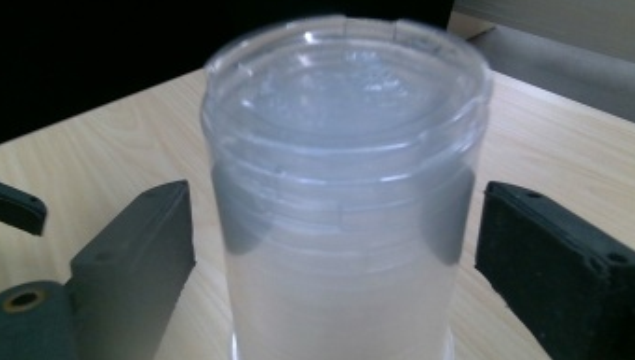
Range to the spot at pixel 581,45 in inches? approx. 58.2 inches
Check: the spot at pixel 520,129 nearer than 19 inches to camera? yes
How far is the spot at pixel 576,43 located from the spot at pixel 19,275 in inches? approx. 69.1 inches
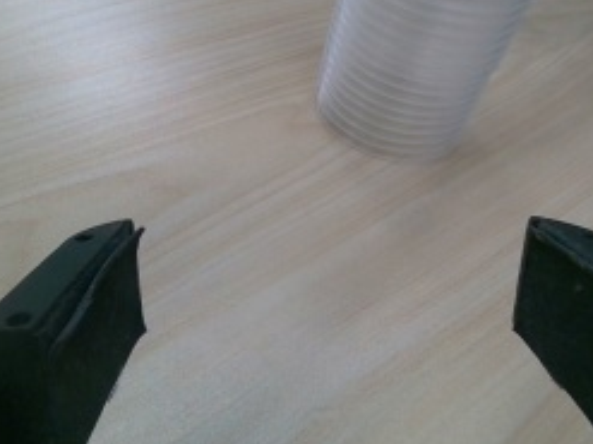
Range to the spot at pixel 39,325 in inches? approx. 2.5 inches
Check: the spot at pixel 142,414 nearer than 4 inches to camera? no
How far is the spot at pixel 212,440 located from the spot at pixel 142,414 in inches? approx. 0.8 inches
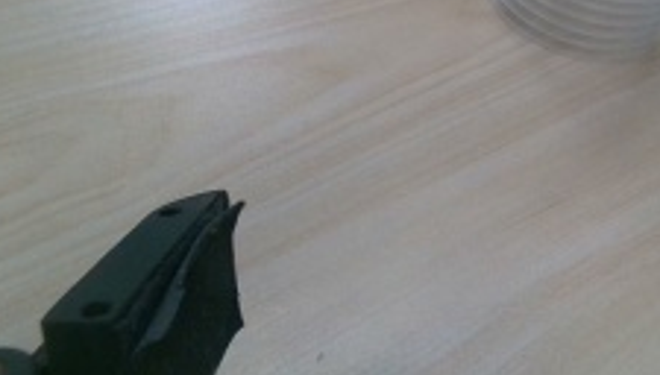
Range to the spot at pixel 359,206 in inches? approx. 7.0 inches
Check: the spot at pixel 517,7 nearer than 15 inches to camera? yes
How far is the spot at pixel 517,7 located from the spot at pixel 344,16 in inches? approx. 2.5 inches
